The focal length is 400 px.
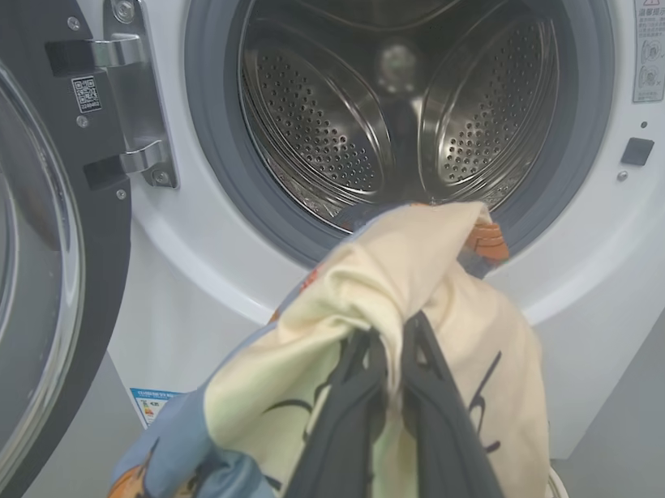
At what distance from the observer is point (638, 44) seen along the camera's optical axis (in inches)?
9.88

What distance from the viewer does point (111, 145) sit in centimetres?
29.6

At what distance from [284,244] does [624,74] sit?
32.0 cm

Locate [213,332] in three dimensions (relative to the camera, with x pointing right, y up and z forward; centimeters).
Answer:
(-11.9, -8.5, 42.9)

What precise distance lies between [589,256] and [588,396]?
20.0cm

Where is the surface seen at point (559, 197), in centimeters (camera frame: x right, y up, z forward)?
(19.9, 4.6, 32.2)

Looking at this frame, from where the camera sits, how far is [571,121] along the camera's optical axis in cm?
29.2

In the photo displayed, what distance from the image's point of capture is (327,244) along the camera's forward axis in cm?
39.6

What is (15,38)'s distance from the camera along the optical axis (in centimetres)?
22.6

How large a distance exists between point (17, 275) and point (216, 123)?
0.552 feet

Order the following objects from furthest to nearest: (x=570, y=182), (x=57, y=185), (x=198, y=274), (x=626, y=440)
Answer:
(x=626, y=440), (x=198, y=274), (x=570, y=182), (x=57, y=185)

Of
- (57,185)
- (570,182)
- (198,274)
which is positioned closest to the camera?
(57,185)

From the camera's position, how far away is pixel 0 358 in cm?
23.5

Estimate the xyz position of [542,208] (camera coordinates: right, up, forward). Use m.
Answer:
(0.187, 0.037, 0.329)

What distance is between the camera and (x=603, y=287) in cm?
34.4

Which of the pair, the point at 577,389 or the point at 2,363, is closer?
the point at 2,363

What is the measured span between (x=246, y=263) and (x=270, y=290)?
0.04 metres

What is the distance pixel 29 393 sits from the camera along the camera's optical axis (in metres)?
0.21

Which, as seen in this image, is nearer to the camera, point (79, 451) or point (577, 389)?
point (577, 389)

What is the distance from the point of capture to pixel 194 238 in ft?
1.28

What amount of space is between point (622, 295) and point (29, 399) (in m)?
0.45

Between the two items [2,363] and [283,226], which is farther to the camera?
[283,226]

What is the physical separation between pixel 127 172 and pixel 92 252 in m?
0.07
